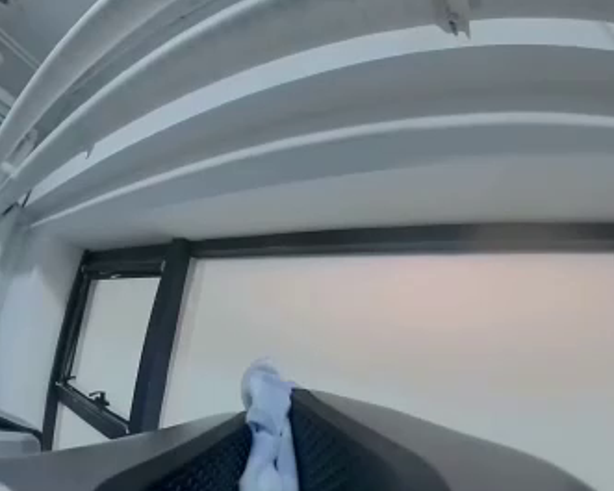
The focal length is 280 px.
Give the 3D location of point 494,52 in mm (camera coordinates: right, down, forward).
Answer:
(426, -440, 516)

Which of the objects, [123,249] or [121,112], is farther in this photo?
[123,249]

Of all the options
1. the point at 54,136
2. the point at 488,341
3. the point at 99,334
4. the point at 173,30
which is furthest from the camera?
the point at 99,334

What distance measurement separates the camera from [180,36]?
56.0 cm

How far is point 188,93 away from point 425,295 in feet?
2.894

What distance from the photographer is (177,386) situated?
3.153ft

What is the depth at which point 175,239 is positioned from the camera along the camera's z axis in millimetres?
1142

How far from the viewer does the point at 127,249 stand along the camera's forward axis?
1311 mm

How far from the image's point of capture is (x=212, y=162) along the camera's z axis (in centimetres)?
88.0

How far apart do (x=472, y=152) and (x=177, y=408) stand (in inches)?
49.49

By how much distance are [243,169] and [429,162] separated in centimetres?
49.4

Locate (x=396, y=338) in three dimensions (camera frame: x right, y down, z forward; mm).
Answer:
(265, 268, 780)

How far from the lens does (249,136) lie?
33.40 inches

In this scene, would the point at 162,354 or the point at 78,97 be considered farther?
the point at 162,354

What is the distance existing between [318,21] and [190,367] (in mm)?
1163

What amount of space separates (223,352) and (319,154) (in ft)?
2.483

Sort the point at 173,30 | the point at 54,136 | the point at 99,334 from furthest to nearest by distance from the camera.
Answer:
the point at 99,334 → the point at 54,136 → the point at 173,30

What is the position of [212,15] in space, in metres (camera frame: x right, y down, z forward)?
(-0.201, -0.528, 0.525)

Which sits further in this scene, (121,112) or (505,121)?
(121,112)

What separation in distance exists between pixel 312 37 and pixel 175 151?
64.6 cm

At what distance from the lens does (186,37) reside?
1.808 feet

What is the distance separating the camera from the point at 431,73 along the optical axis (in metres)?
0.603

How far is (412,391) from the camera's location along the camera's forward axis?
2.300ft
